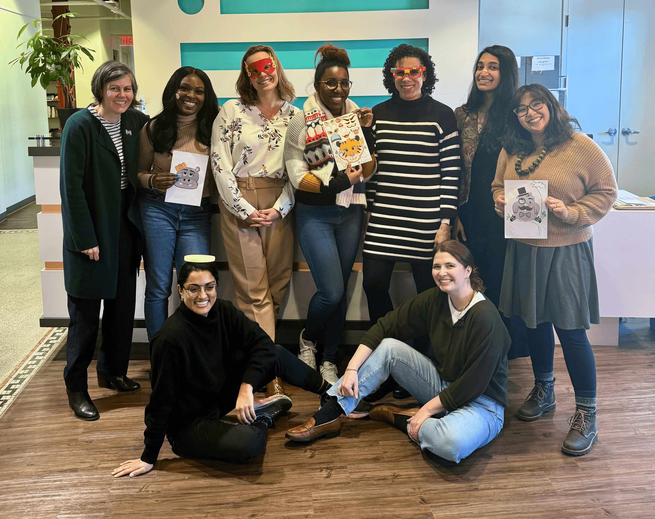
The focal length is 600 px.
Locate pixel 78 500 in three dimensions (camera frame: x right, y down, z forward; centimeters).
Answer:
(-89, 86, 215)

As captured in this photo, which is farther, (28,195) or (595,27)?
(28,195)

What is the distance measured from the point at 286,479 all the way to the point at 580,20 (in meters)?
5.60

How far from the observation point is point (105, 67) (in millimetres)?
2609

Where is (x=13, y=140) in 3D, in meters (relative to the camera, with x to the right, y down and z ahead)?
(-4.29, -1.62, 8.24)

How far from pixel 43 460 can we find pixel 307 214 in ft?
4.98

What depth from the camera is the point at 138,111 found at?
2.91 m

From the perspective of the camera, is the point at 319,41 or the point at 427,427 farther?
the point at 319,41

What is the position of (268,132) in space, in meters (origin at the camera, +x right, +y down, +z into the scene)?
(-0.27, -0.58, 2.77)

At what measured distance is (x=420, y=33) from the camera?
5348 mm

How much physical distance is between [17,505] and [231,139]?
1680mm

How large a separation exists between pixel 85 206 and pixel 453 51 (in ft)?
12.6

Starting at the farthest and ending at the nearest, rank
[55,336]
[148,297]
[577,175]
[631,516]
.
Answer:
[55,336], [148,297], [577,175], [631,516]

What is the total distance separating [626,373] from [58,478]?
8.96 feet

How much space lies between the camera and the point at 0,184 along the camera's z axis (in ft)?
25.3

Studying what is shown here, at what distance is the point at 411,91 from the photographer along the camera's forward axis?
2.65 m

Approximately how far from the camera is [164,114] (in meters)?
2.78

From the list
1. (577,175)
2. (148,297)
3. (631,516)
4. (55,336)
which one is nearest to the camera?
(631,516)

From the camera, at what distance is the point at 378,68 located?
17.8ft

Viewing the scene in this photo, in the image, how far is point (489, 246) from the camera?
9.10ft

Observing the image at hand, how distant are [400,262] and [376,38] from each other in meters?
2.87

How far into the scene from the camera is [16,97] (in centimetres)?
830

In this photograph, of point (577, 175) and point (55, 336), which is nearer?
point (577, 175)
